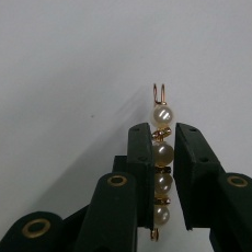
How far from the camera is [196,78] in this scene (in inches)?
6.08

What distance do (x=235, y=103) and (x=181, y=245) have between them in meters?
0.092

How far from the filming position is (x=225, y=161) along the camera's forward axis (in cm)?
13.6

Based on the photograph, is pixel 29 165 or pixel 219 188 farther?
pixel 29 165

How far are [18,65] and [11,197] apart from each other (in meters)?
0.079

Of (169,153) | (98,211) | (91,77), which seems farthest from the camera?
(91,77)

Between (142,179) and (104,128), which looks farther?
(104,128)

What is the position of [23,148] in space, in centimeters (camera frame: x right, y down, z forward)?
(-5.6, 1.2, 13.3)

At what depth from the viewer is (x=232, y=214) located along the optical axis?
0.190 feet

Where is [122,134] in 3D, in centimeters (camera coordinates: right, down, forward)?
(-0.2, 0.5, 13.9)

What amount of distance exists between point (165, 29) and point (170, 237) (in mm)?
134

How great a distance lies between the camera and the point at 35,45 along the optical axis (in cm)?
15.5

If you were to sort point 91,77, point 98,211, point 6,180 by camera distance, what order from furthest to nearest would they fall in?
1. point 91,77
2. point 6,180
3. point 98,211

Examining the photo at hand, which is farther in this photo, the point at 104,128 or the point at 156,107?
the point at 104,128

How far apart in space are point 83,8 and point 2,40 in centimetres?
5.8

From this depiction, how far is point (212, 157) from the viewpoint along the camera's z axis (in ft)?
0.250

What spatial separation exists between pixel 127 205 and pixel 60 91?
0.337ft

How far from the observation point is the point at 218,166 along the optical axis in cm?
7.3

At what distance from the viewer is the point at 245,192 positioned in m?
0.064

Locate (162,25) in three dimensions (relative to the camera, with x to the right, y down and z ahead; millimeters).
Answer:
(26, -71, 168)

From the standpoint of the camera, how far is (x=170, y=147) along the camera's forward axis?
0.099m

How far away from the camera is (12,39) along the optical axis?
156 mm

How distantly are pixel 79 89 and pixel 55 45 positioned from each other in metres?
0.036
